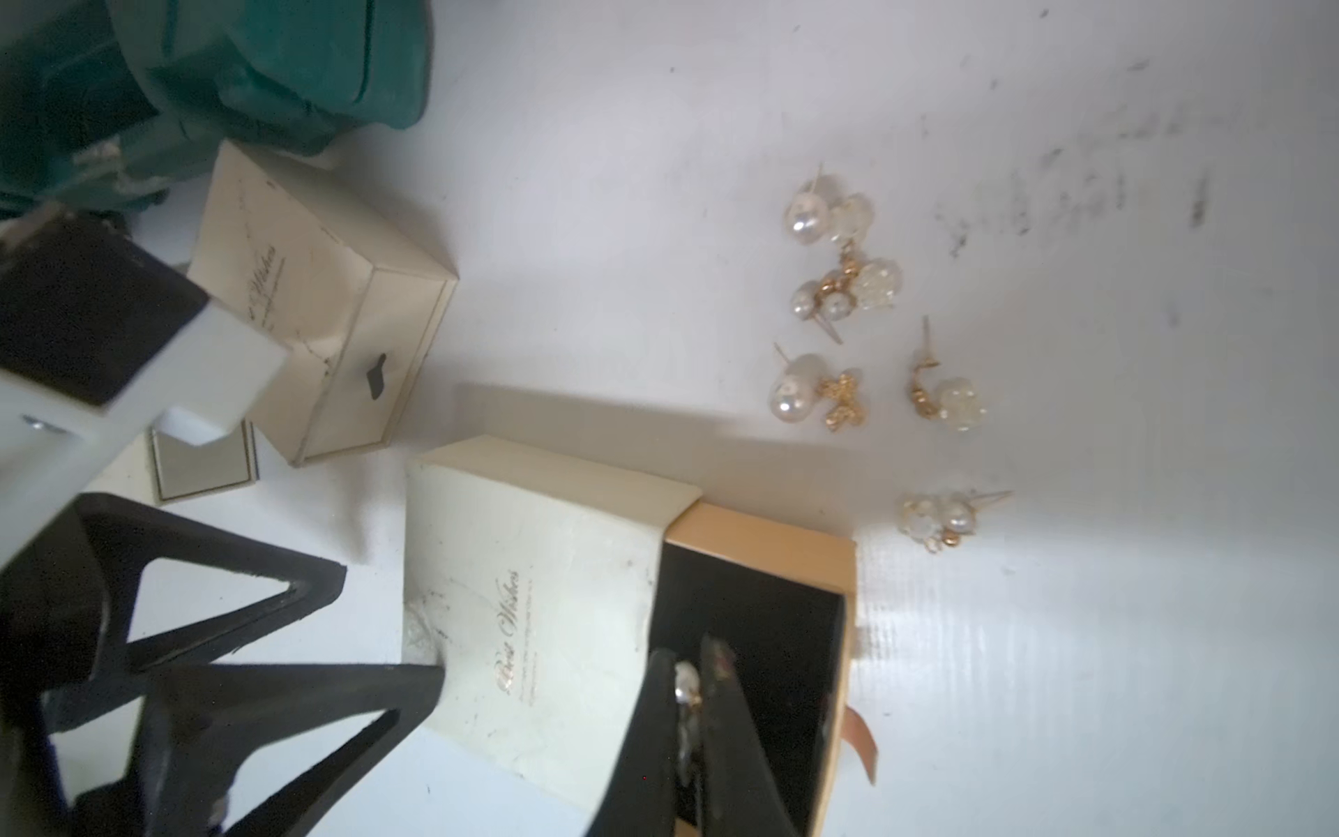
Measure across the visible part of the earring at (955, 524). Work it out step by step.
Actual span ≈ 1.4 cm
Edge pixels: (954, 494), (957, 545)
Span in the image = sqrt((957 - 954)^2 + (545 - 494)^2) = 51 px
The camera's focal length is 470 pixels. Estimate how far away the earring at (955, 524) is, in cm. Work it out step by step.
Depth = focal length * actual span / span in the image = 470 * 1.4 / 51 = 12.9 cm
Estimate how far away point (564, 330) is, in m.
0.165
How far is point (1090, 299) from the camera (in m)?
0.118
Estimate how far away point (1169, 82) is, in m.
0.110
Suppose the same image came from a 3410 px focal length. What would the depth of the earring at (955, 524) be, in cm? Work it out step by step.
Depth = focal length * actual span / span in the image = 3410 * 1.4 / 51 = 93.6 cm
